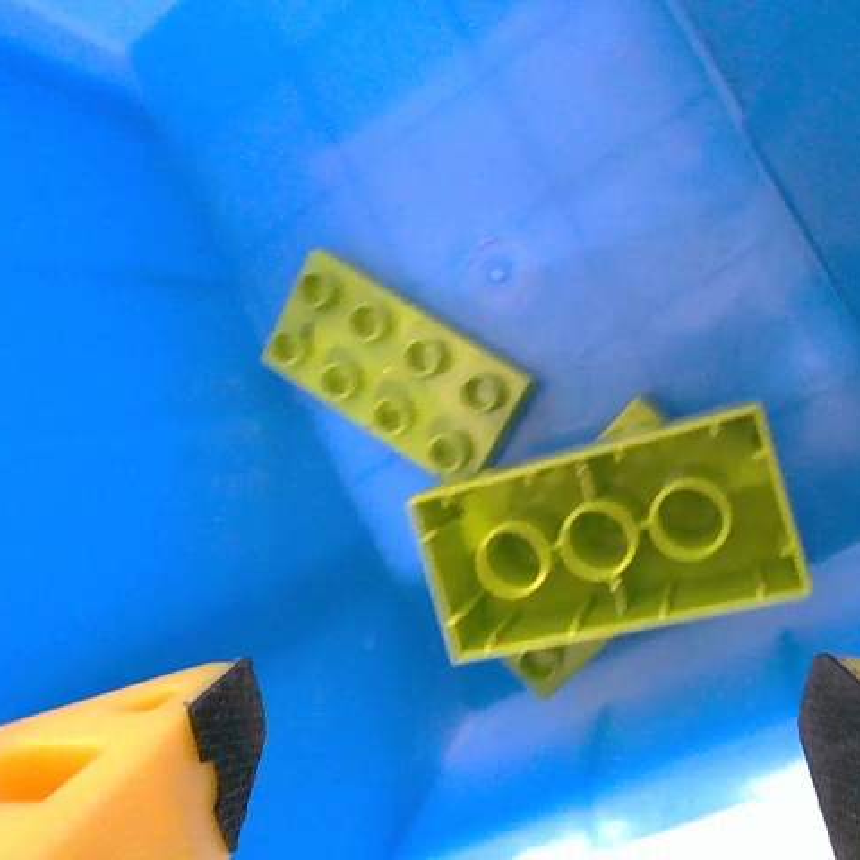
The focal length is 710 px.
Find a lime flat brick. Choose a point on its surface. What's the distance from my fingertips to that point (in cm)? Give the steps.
Where the fingertips would meet: pixel (529, 698), depth ≈ 9.3 cm
Lime flat brick: pixel (396, 359), depth ≈ 16.8 cm
Ahead = object depth - fingertip depth = 16.8 - 9.3 = 7.5 cm
Right of the fingertips ≈ -3.1 cm
Down from the fingertips ≈ -5.3 cm
Total distance = sqrt(ahead^2 + right^2 + down^2) = sqrt(7.5^2 + (-3.1)^2 + (-5.3)^2) = 9.7 cm
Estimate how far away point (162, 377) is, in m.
0.154
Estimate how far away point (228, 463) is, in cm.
16.0
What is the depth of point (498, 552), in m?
0.133
